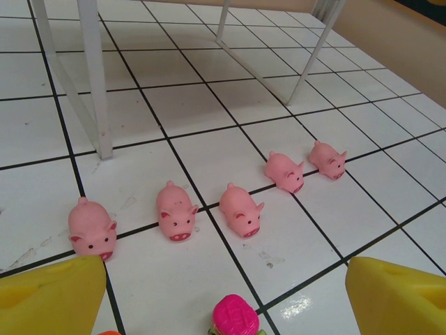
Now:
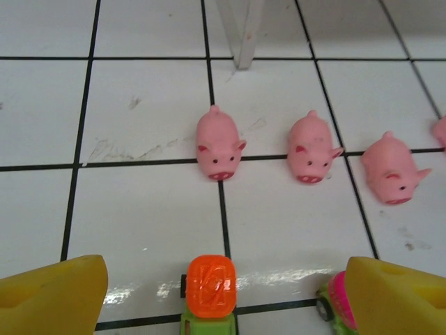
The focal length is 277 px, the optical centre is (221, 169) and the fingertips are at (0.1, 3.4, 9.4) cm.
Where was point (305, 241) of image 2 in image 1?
[190, 290]
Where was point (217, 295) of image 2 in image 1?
out of view
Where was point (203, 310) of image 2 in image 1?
out of view
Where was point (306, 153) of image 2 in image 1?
[170, 216]
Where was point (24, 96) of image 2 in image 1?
out of view
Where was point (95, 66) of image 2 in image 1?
out of view
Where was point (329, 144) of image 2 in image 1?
[188, 204]
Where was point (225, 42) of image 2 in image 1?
[86, 139]
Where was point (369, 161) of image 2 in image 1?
[224, 208]
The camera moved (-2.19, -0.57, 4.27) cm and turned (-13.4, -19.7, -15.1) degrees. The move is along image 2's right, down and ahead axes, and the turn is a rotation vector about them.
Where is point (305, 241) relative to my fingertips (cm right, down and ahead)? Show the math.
In image 1: (190, 290)
Lens distortion: small
Without the rotation = (190, 290) rotated by (13.4, 19.7, 15.1) degrees = (264, 220)
Shift in x = 264 - 305 = -41 px
Pixels from centre = 264 - 221 = 43 px
Depth = (focal length × move right - pixels from centre × move ahead) / shift = (277 × (-2.19) - 43 × 4.27) / (-41) = (-606.63 - 183.61) / (-41) = -790.24 / (-41) = 19.3 cm
Right of the camera = (x - centre x) × depth / focal length = (305 - 221) × 19.3 / 277 = 5.9 cm
Down from the camera = (y - centre y) × depth / focal length = (241 - 169) × 19.3 / 277 = 5.0 cm
From the fingertips = (right, down, depth) - fingertips = (5.9, 5.0, 19.3) - (0.1, 3.4, 9.4) = (5.8, 1.6, 9.9) cm
Between the fingers? no
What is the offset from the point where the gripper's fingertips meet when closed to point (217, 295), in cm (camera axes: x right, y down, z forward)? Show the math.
In image 1: out of view, so can't triangulate
Depth ≈ 13.3 cm
Right of the camera = (x - centre x) × depth / focal length = (217 - 221) × 13.3 / 277 = -0.2 cm
Down from the camera = (y - centre y) × depth / focal length = (295 - 169) × 13.3 / 277 = 6.0 cm
From the fingertips = (right, down, depth) - fingertips = (-0.2, 6.0, 13.3) - (0.1, 3.4, 9.4) = (-0.3, 2.6, 3.9) cm
Between the fingers? no
